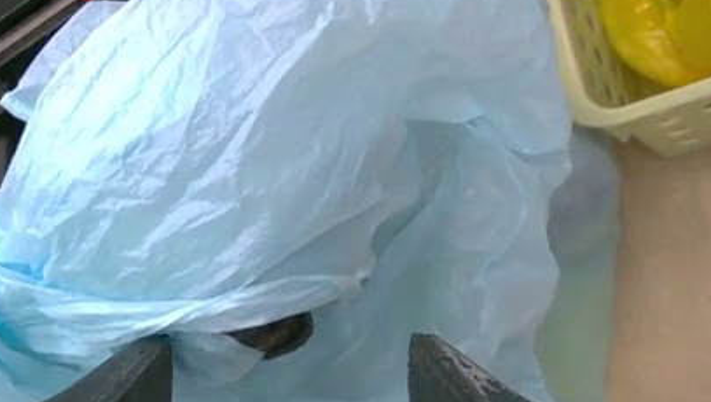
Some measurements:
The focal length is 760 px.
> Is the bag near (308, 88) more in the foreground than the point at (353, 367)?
Yes
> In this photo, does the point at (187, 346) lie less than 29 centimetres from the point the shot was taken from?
Yes
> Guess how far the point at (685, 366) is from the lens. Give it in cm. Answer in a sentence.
The point at (685, 366) sits about 29.9 centimetres away.
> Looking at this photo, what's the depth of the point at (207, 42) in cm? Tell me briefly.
About 13.5 centimetres.
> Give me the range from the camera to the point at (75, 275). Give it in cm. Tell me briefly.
Close to 13.3 centimetres.
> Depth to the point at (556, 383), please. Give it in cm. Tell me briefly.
Approximately 30.9 centimetres.
